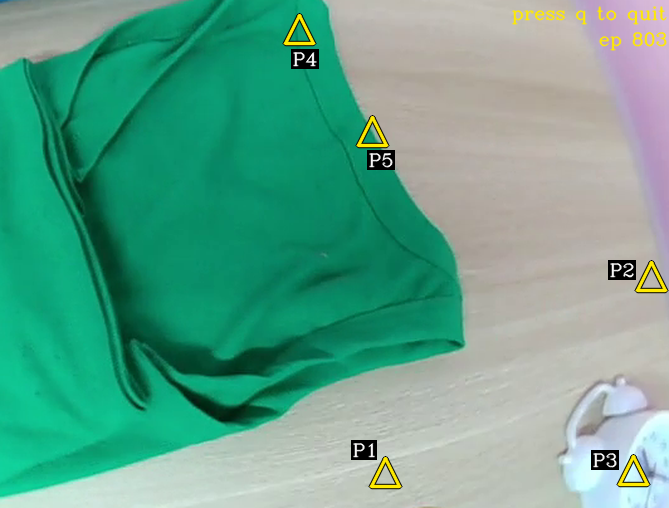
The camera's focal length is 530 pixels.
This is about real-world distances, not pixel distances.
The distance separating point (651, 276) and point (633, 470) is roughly 15.8 cm.
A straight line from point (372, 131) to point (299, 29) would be 7.9 cm long.
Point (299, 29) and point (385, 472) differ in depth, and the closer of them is point (385, 472).
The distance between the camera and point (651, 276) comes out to 35.9 cm.
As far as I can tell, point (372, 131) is 31.6 cm from the camera.
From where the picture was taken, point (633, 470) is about 27.1 cm away.
